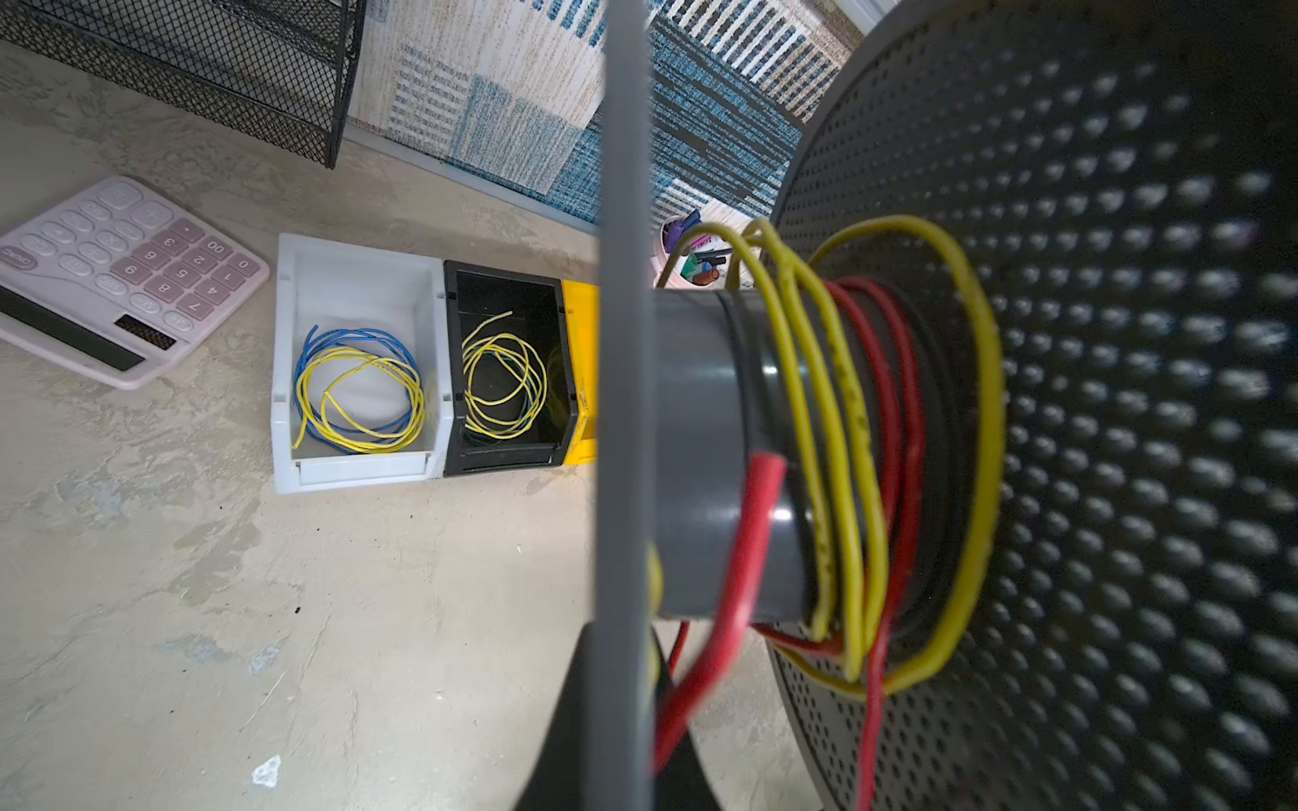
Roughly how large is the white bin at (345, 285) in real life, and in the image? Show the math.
Physical size ≈ 18.5 cm
Edges: (362, 247), (362, 484)
Apparent size = 484 − 247 = 237 px
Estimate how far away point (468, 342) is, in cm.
46.8
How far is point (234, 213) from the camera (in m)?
0.41
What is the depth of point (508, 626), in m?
0.43
